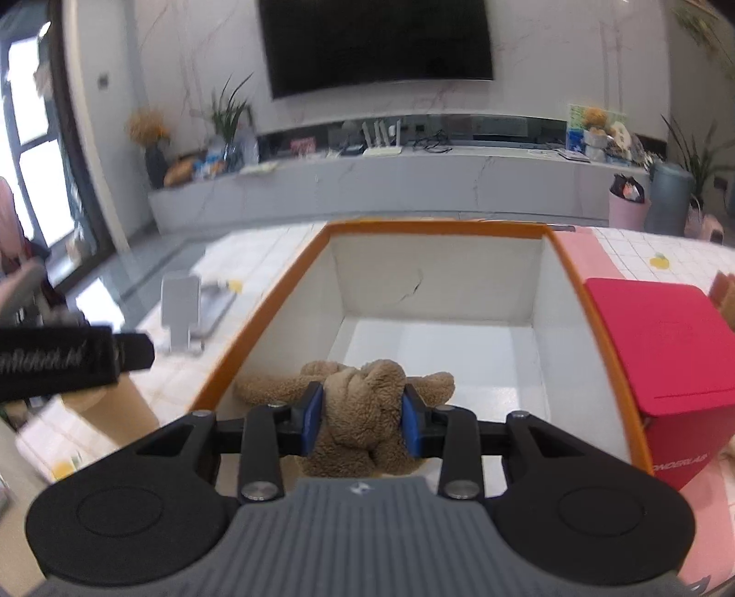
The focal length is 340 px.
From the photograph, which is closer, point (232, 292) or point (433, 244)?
point (433, 244)

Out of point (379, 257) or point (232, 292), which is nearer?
point (379, 257)

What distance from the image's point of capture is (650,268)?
1.243 feet

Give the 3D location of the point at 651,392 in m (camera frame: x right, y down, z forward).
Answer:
(0.137, 0.039, 0.116)

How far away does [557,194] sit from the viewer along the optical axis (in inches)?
55.69

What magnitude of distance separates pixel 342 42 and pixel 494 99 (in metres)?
0.813

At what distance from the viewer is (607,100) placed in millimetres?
1212

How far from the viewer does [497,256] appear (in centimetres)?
28.5

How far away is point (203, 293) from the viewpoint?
1.402 ft

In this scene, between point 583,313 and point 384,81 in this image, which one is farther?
point 384,81

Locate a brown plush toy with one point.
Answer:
[363, 395]

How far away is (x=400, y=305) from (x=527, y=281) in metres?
0.126

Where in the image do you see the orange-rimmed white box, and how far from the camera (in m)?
[264,317], 0.218 m

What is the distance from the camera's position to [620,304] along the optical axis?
170 mm

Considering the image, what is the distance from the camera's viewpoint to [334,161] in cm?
159.0

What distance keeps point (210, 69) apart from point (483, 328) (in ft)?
7.035

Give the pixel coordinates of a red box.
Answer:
[657, 340]

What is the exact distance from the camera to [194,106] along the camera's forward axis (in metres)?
1.694

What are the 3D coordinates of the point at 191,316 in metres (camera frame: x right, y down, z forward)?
(-0.191, 0.006, 0.358)

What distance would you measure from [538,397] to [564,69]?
1.840 m
